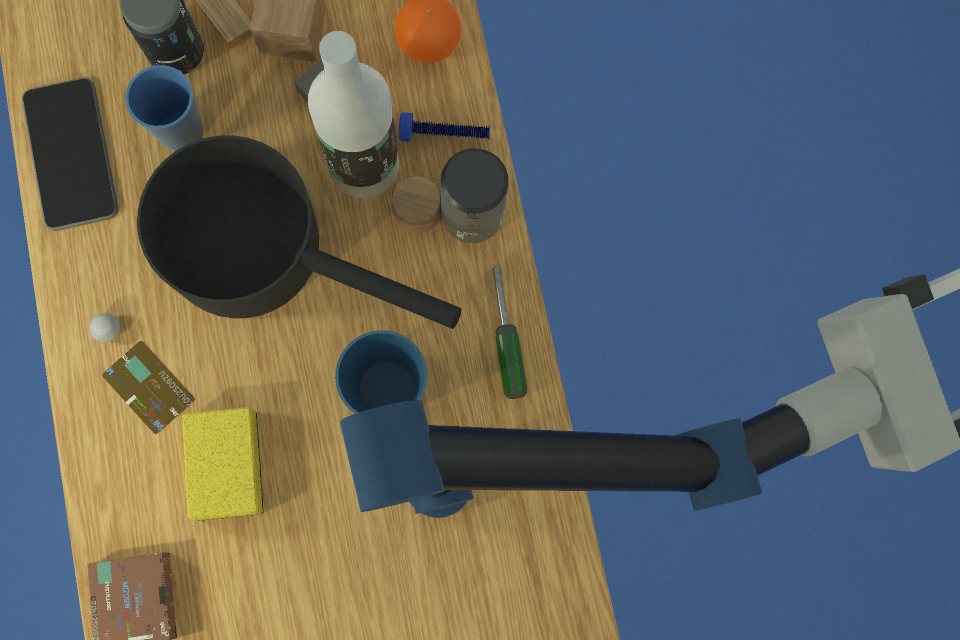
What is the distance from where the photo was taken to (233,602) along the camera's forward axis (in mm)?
1164

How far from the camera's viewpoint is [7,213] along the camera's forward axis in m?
2.152

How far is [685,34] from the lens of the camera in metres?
2.254

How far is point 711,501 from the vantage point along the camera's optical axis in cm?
84.8

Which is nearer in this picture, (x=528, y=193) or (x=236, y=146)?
(x=236, y=146)

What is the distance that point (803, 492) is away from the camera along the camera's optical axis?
2094mm

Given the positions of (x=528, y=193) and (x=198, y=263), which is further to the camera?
(x=528, y=193)

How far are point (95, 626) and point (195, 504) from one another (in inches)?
5.89

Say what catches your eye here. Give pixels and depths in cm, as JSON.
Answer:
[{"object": "card", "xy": [148, 387], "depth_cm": 120.1}, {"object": "cylinder", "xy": [416, 204], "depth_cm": 120.4}]

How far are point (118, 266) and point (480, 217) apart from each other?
39.3 cm

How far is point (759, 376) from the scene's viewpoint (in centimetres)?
213.2

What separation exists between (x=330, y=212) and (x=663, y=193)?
1.083 m

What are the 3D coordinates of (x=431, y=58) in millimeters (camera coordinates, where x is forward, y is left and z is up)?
(1239, 52, 278)

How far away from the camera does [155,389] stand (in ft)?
3.941

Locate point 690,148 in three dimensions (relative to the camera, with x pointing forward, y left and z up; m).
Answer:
(2.211, -0.400, 0.326)

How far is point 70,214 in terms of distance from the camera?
1.226 m

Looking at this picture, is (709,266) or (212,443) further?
(709,266)

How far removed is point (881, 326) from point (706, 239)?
130.2 cm
